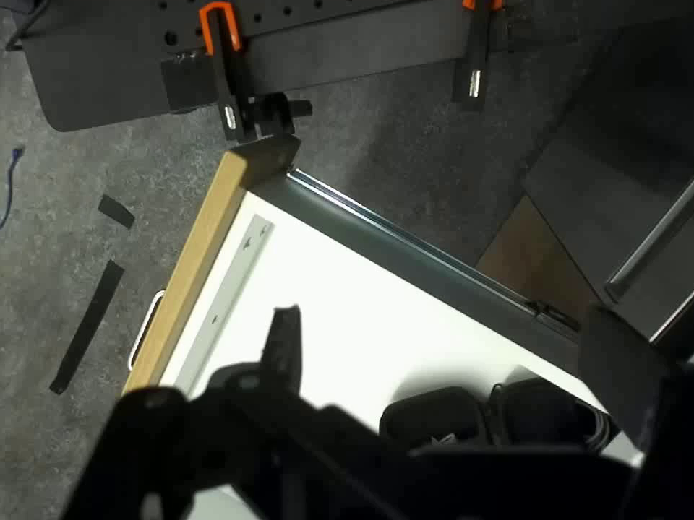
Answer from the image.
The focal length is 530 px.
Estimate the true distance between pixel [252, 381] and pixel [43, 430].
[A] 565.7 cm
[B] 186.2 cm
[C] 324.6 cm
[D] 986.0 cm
[B]
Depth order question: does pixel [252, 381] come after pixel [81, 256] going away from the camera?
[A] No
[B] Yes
[A]
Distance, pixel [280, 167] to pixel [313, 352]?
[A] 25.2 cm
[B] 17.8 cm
[B]
